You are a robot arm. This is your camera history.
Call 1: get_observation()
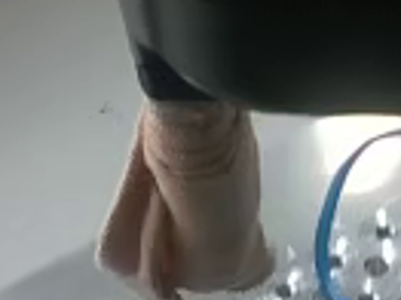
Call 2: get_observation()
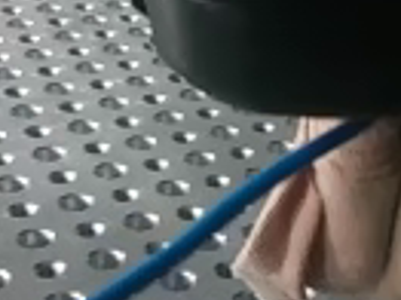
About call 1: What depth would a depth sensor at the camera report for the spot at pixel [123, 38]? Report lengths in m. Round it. 1.6 meters.
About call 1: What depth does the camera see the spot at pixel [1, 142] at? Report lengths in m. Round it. 1.5 meters.
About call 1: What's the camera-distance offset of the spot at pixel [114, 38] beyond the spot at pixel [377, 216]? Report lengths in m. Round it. 1.3 meters.
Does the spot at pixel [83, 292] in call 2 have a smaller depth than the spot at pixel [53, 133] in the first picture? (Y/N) Y.
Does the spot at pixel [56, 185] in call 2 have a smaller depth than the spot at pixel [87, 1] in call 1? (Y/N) Y.
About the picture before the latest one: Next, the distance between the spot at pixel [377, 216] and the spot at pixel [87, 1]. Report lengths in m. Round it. 1.4 meters.
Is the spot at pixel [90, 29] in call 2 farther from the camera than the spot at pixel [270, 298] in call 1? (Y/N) Y.
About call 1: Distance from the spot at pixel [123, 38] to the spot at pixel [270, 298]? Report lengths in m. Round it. 1.3 meters.
